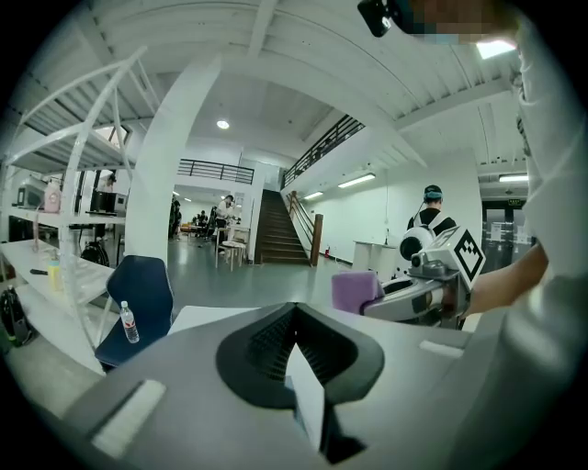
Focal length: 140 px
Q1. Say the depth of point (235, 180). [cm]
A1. 545.4

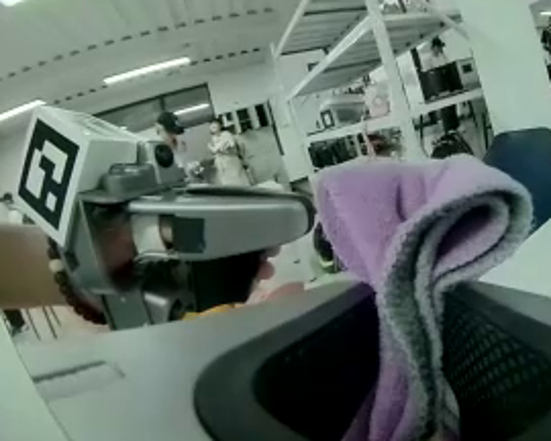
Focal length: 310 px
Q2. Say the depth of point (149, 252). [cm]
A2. 19.5

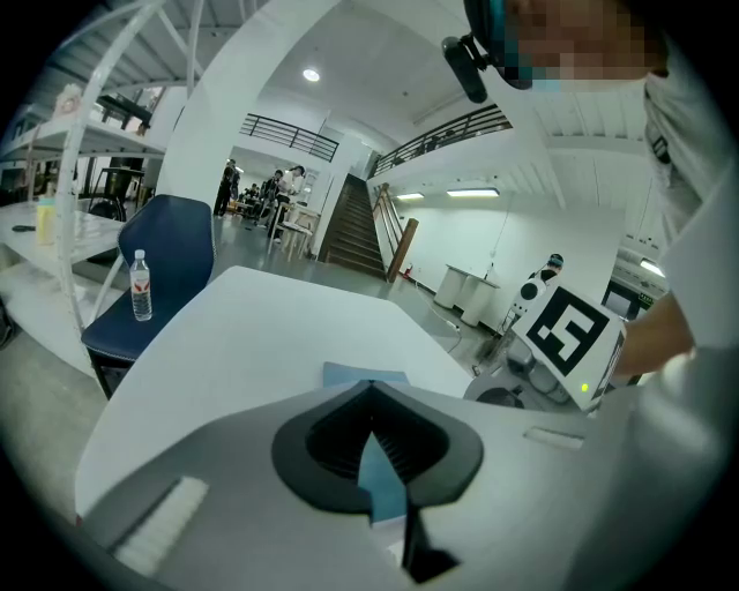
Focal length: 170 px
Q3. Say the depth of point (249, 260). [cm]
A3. 171.8

